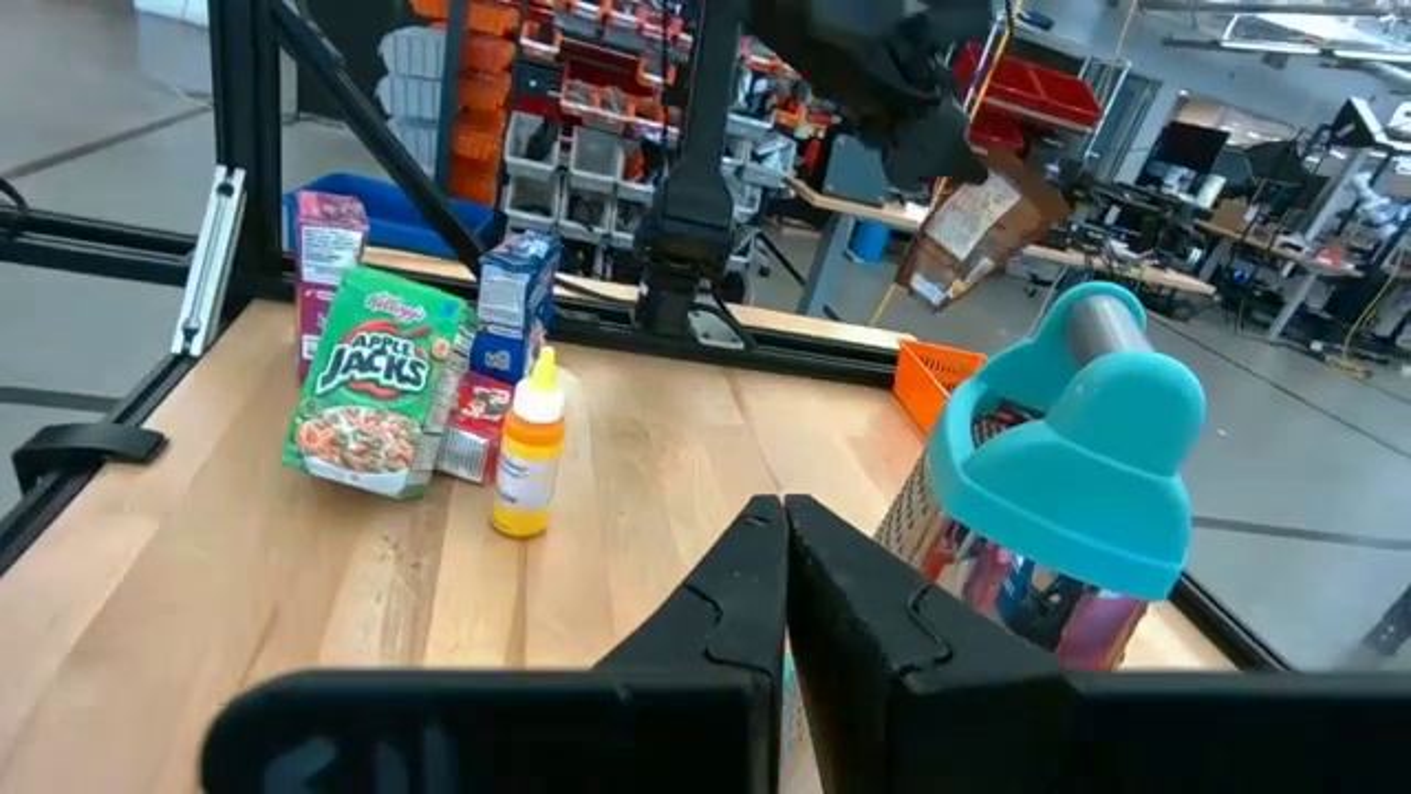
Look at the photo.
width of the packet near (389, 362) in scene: 3.1 inches
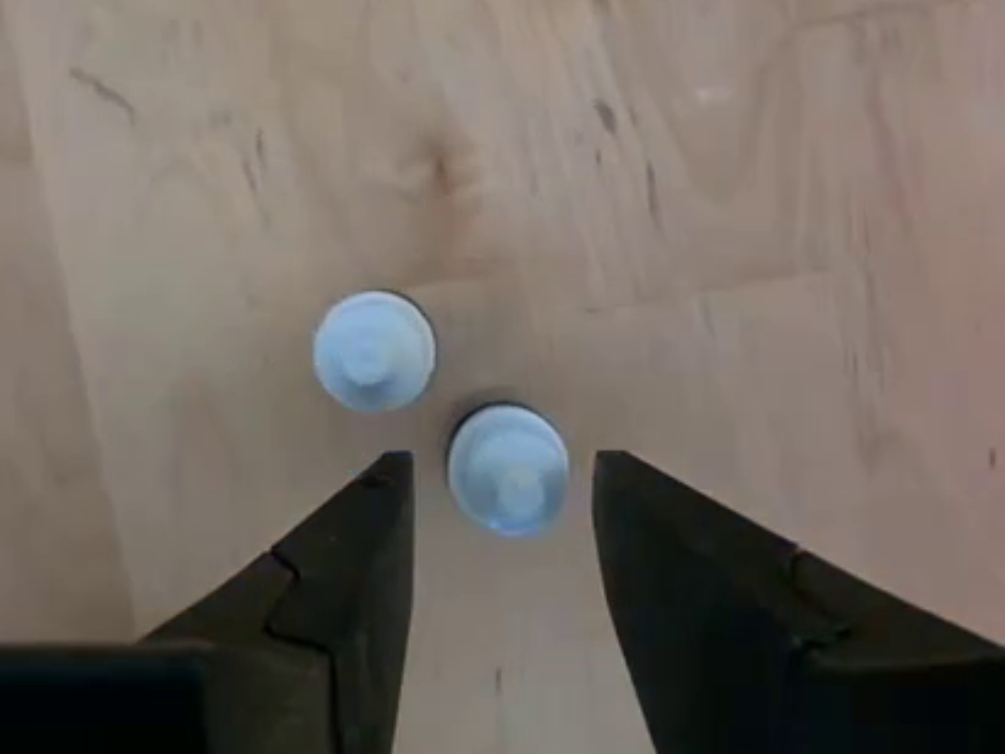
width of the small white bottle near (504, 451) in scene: 0.7 inches
